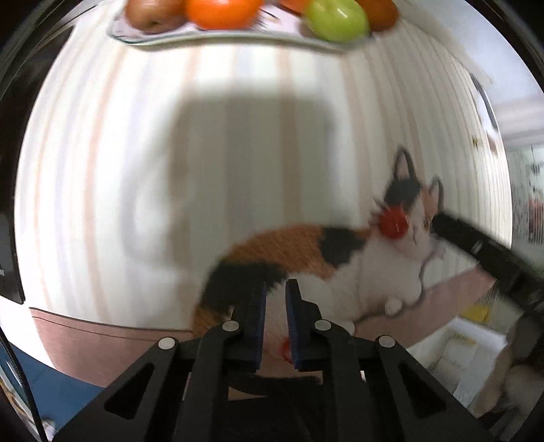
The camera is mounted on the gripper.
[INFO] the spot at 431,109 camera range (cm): 18.1
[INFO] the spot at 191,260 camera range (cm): 13.8
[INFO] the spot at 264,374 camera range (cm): 15.4
